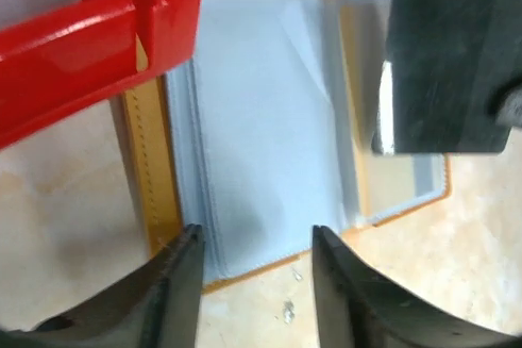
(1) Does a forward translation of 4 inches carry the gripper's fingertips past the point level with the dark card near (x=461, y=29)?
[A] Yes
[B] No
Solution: [A]
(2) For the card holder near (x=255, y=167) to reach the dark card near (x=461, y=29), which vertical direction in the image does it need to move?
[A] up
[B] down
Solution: [A]
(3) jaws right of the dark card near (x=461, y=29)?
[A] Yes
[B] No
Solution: [B]
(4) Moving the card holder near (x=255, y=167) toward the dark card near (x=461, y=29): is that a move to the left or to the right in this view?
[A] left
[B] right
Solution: [B]
